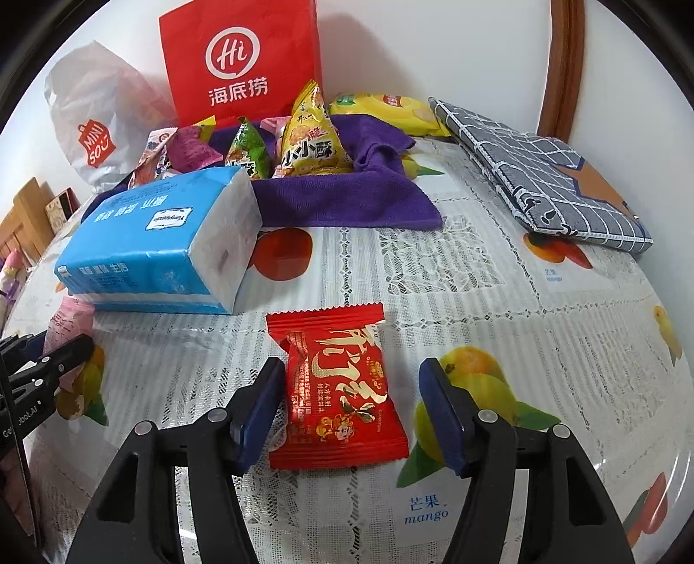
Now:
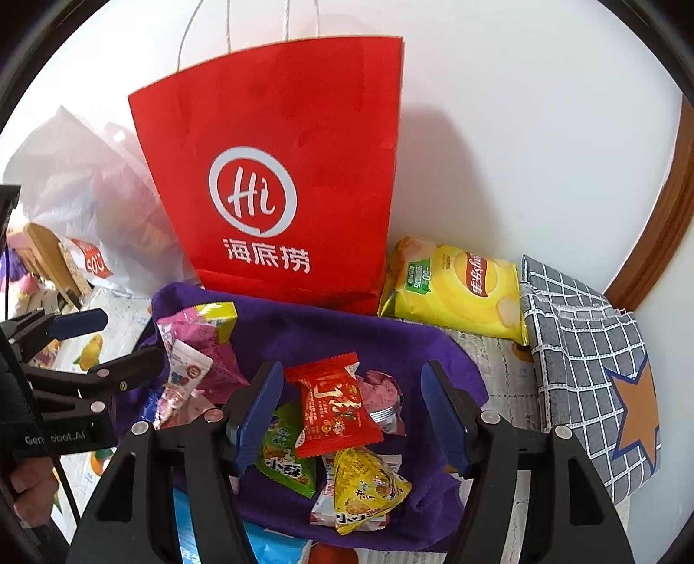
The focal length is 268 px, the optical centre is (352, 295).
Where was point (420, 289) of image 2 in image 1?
[347, 102]
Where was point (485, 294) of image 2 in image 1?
[400, 106]
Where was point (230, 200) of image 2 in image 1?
[218, 59]
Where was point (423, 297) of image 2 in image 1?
[350, 106]
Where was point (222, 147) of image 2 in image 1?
[217, 31]
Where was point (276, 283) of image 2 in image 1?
[244, 113]
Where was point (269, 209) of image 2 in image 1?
[243, 57]
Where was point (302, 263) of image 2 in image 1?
[262, 88]
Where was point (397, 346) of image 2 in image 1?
hidden
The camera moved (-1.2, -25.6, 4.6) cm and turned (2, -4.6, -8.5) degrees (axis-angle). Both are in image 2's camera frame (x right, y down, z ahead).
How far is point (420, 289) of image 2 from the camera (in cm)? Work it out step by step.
Match in image 1: (347, 102)
Lens distortion: too large to triangulate
Estimated depth: about 27.3 cm
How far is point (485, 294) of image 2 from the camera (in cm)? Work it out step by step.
Match in image 1: (400, 106)
Lens distortion: too large to triangulate
Estimated depth: about 27.8 cm
